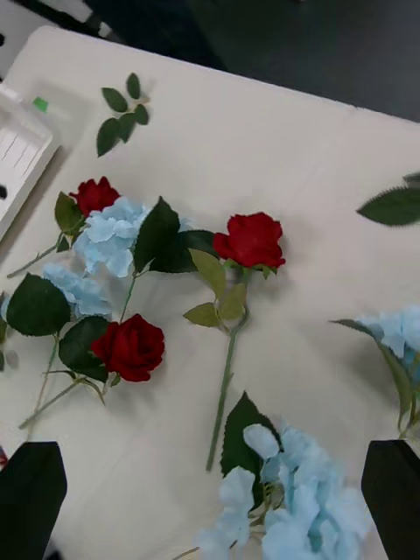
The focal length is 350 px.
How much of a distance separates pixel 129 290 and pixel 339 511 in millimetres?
358

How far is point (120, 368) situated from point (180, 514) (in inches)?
7.52

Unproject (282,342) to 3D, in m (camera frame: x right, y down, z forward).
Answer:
(0.091, 0.073, 0.408)

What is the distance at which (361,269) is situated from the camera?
1.270 feet

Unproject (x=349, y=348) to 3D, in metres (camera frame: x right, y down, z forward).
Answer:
(0.157, 0.074, 0.373)

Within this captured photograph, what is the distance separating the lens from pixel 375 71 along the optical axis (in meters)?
1.231

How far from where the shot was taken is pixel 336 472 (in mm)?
345

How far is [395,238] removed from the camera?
1.241 ft

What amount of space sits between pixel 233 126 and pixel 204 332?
0.310 meters

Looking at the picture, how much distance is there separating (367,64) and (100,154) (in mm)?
1147

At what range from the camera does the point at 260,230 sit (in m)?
0.390

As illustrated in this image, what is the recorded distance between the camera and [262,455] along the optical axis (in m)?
0.338

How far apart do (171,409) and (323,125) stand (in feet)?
1.396

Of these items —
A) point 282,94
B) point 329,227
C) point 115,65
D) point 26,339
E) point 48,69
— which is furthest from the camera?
point 48,69

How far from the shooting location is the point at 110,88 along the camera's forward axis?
622mm

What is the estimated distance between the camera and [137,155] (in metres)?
0.596

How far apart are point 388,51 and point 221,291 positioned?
1.321 metres

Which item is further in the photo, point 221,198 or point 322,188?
point 221,198

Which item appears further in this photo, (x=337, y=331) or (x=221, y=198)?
(x=221, y=198)

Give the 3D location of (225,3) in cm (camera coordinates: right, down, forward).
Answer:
(9.6, -134.3, 164.5)

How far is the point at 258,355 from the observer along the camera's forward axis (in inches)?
16.41

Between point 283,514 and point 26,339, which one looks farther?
point 26,339

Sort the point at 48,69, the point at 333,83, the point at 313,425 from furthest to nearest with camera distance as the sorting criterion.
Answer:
the point at 333,83 → the point at 48,69 → the point at 313,425
